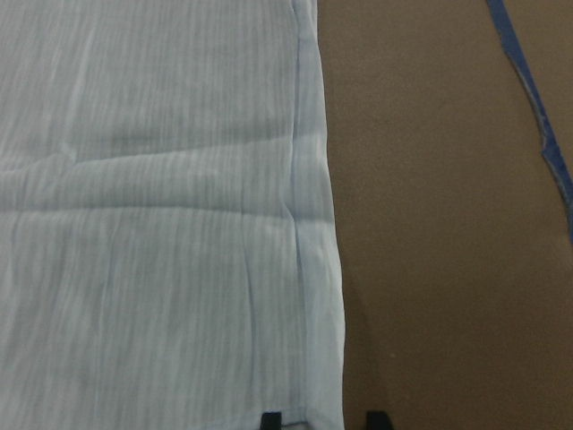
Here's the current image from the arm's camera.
As for the spot at pixel x=125, y=325 and the spot at pixel x=482, y=141, the farther away is the spot at pixel x=482, y=141.
The spot at pixel x=394, y=195 has a depth from the camera of nineteen centimetres.
Behind the spot at pixel x=517, y=242, at a greater camera distance, sits the spot at pixel x=380, y=56, by five centimetres.
Relative to the camera, the spot at pixel x=166, y=380 sits at a depth of sixteen centimetres.
The distance from the camera to the spot at pixel x=554, y=145 comes out to twenty centimetres.
The real-world distance between the spot at pixel x=394, y=195 and the spot at pixel x=482, y=141 is approximately five centimetres.
The spot at pixel x=517, y=242 and the spot at pixel x=125, y=325 are seventeen centimetres apart.
